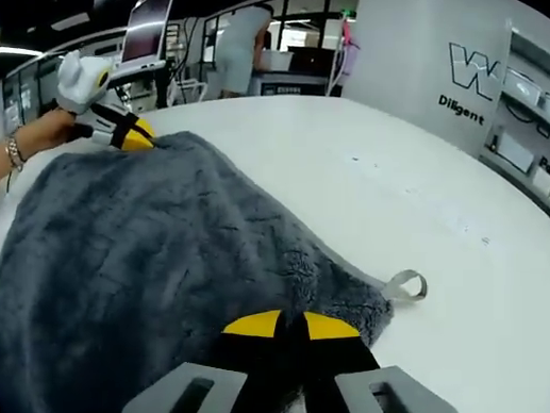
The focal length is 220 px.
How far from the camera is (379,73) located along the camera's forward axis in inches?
76.60

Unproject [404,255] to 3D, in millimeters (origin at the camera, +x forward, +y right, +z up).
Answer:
(174, 116, -44)

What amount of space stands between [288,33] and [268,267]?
4.497 metres

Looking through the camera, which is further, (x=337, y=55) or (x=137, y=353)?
(x=337, y=55)

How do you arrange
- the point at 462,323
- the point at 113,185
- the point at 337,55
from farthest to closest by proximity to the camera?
1. the point at 337,55
2. the point at 113,185
3. the point at 462,323

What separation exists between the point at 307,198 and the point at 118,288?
0.627 ft

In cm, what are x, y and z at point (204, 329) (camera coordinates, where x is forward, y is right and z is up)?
(10.5, -3.9, -6.7)

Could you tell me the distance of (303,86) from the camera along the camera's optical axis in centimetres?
218.4

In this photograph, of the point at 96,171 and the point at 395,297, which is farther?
the point at 96,171

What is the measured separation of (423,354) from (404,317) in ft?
0.108

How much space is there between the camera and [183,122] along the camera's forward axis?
1.370ft

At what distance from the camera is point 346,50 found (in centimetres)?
191.1

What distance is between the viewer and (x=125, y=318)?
98mm

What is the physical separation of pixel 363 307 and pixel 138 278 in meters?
0.140

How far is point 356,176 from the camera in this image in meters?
0.285

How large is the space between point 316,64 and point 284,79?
23.46 inches

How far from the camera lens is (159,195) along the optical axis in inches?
7.64

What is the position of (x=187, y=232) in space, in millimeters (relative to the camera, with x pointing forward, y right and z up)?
(160, -66, -19)

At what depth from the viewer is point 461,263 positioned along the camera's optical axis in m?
0.167

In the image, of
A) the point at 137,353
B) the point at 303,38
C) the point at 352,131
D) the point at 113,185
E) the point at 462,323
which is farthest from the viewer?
the point at 303,38

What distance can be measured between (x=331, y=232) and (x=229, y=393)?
6.37 inches

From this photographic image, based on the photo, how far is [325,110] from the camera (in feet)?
2.039
